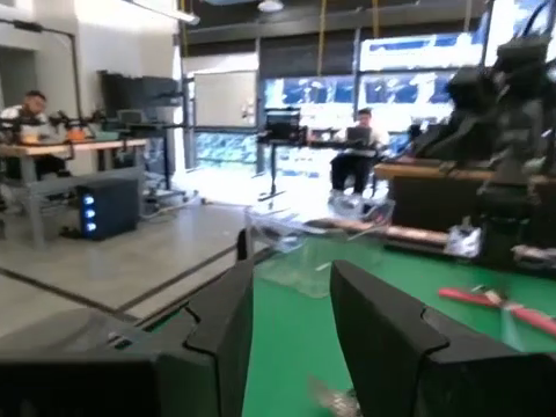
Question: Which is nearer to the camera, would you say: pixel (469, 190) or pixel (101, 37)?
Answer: pixel (469, 190)

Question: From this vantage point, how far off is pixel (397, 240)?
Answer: 2.6 feet

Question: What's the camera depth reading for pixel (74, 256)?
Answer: 9.4 feet

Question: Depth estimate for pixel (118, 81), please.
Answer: 13.8 feet

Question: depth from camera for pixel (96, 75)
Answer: 13.8 feet

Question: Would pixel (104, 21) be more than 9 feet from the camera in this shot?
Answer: yes

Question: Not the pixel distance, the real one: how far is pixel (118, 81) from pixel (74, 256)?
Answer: 7.5 feet

